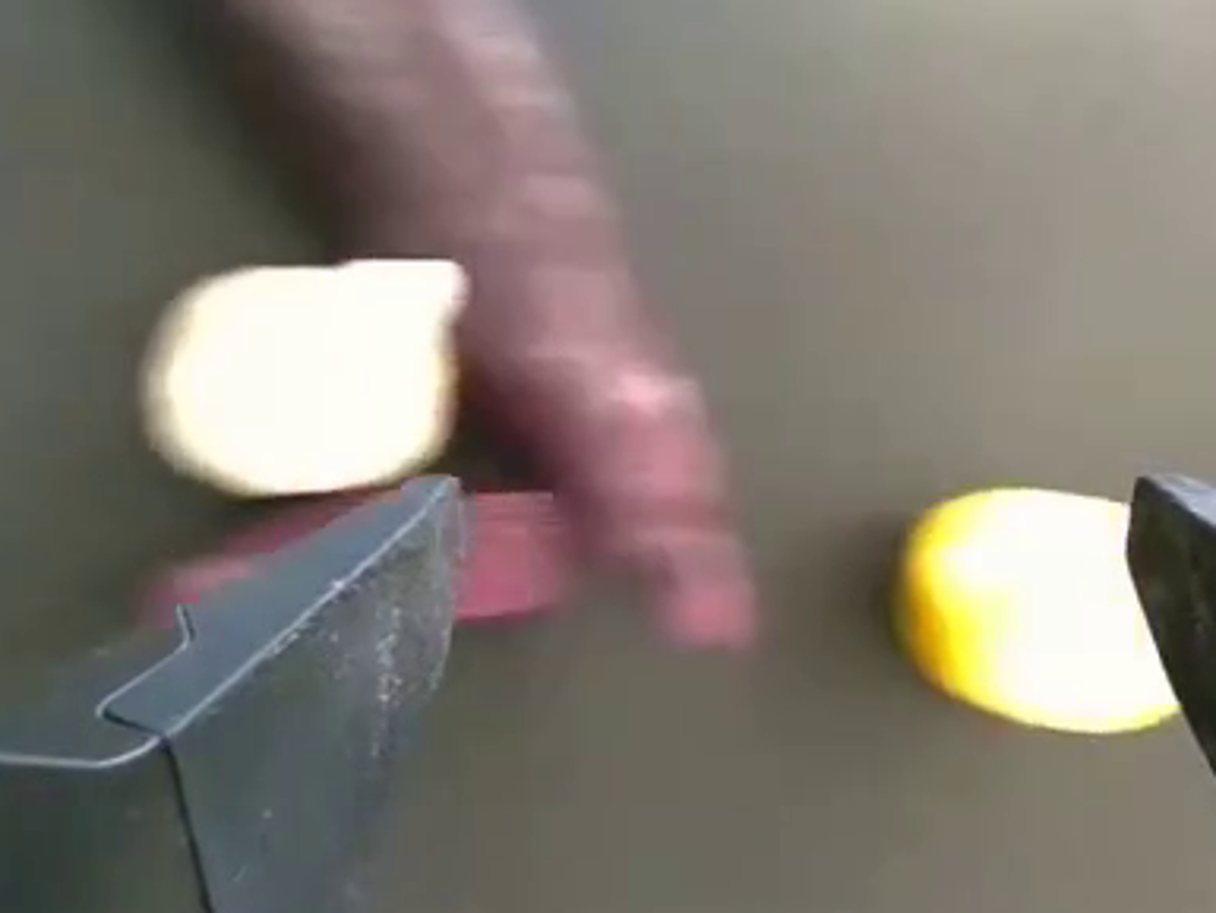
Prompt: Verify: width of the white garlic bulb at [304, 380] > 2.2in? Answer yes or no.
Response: No

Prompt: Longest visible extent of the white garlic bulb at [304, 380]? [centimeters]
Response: Roughly 4.8cm

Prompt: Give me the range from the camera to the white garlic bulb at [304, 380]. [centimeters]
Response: Roughly 14.7cm

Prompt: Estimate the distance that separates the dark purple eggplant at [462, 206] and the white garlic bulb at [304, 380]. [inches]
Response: Roughly 1.3in

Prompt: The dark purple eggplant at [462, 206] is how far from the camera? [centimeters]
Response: Roughly 15.4cm

